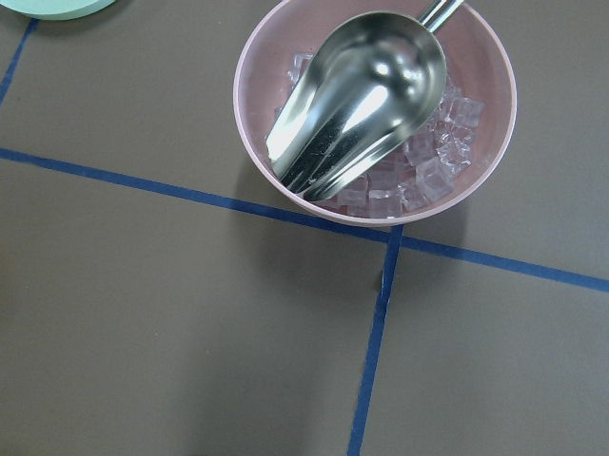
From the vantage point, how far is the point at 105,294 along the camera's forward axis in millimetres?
378

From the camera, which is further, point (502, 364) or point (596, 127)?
point (596, 127)

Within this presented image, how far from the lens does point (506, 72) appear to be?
0.319 meters

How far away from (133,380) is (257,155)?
0.212m

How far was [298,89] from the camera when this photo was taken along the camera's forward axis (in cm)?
33.5

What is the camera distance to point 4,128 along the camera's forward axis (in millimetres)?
419

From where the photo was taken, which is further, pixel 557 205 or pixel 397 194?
pixel 557 205

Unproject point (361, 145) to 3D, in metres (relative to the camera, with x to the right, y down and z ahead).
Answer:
(0.041, -0.060, 0.326)

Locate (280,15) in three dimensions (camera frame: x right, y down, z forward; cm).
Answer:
(-1.9, -16.0, 33.3)

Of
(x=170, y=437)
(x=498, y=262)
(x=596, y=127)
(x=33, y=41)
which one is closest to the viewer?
(x=170, y=437)

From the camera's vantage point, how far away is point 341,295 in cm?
37.2

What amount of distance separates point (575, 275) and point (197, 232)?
32.5 centimetres

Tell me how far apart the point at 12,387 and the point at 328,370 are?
262 mm

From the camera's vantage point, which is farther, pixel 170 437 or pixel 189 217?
pixel 189 217

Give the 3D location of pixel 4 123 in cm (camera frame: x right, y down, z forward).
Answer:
(-28.9, -9.9, 42.0)

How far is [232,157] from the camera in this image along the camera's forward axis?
0.404 metres

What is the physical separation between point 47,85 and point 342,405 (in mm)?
406

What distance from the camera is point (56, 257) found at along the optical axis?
0.387 m

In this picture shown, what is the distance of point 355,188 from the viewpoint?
343 mm

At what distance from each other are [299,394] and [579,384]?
224mm

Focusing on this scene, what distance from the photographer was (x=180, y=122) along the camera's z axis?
0.414m

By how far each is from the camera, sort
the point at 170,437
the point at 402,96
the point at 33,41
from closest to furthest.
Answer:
the point at 402,96
the point at 170,437
the point at 33,41

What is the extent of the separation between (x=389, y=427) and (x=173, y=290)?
21.0 centimetres
